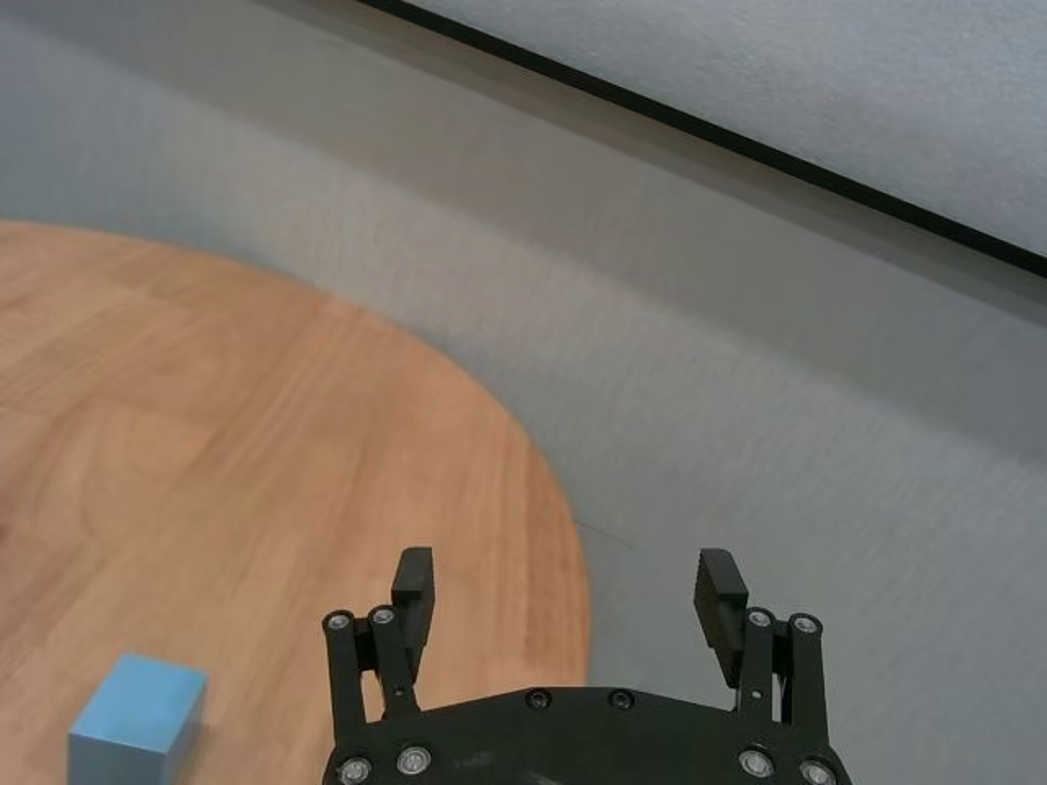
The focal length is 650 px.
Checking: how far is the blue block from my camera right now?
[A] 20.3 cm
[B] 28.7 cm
A
